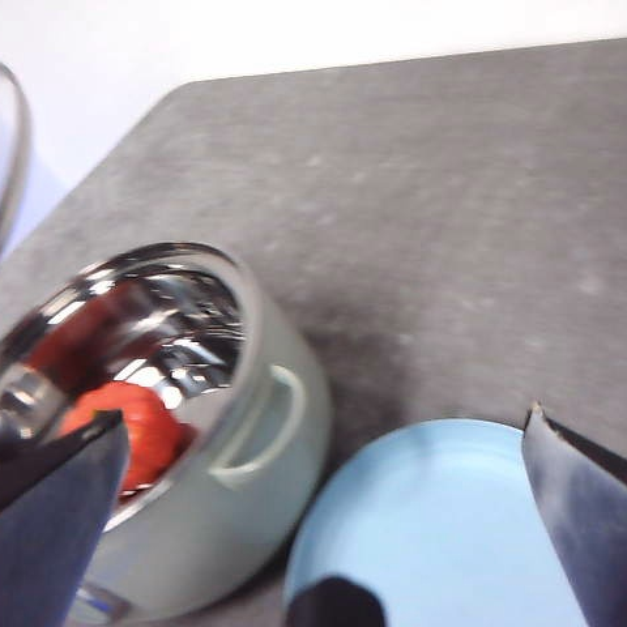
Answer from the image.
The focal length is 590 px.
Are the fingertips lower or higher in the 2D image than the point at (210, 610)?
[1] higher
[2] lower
1
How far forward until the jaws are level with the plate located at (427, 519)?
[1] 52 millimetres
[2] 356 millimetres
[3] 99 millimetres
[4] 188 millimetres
4
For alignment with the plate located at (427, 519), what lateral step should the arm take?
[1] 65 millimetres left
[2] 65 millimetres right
2
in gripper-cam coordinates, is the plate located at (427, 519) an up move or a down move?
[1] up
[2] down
2
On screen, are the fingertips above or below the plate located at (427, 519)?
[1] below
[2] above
2
